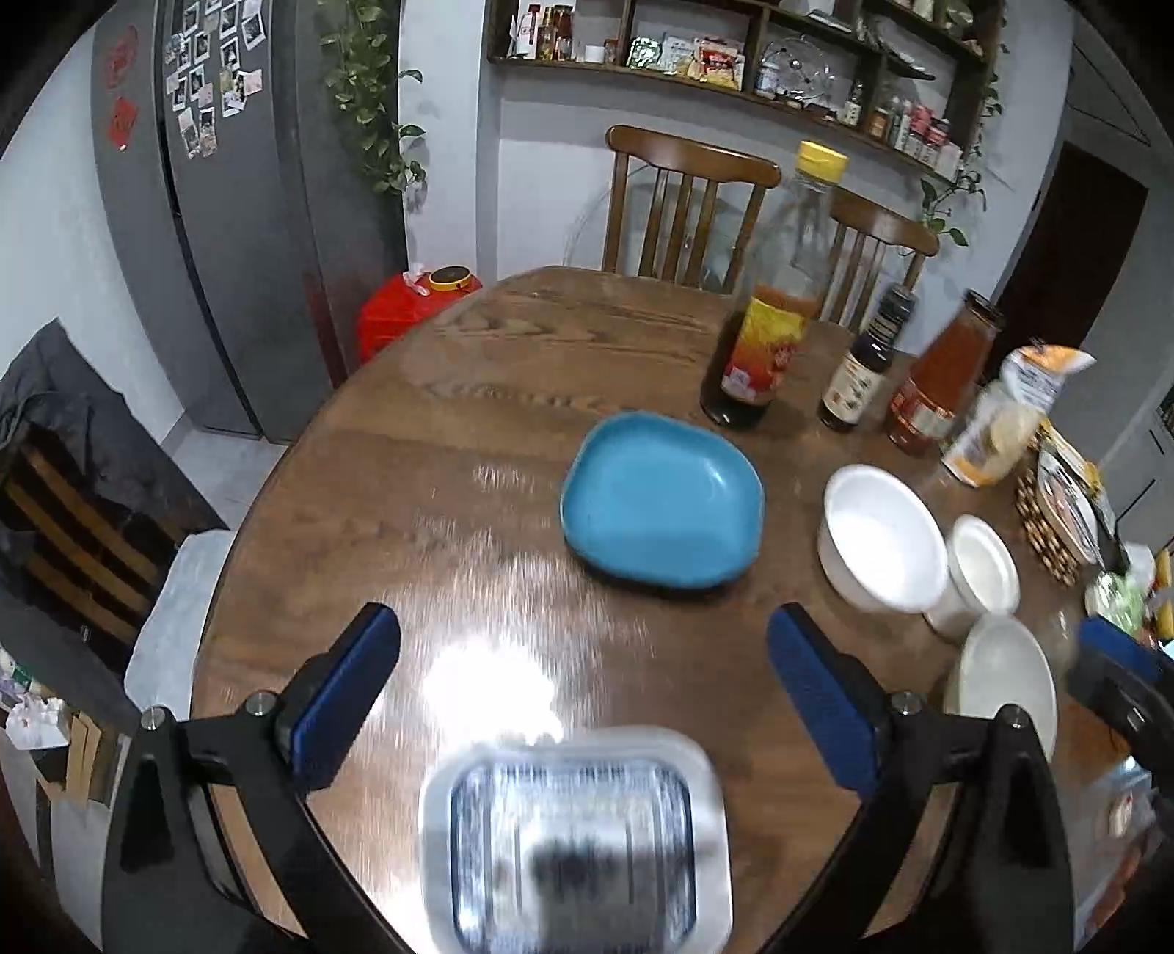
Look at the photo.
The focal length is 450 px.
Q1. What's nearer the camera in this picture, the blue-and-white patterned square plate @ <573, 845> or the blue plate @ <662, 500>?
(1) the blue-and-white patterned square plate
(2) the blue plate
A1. (1)

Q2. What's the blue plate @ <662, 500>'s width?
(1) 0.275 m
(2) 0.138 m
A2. (2)

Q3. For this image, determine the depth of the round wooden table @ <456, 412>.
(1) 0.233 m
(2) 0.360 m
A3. (2)

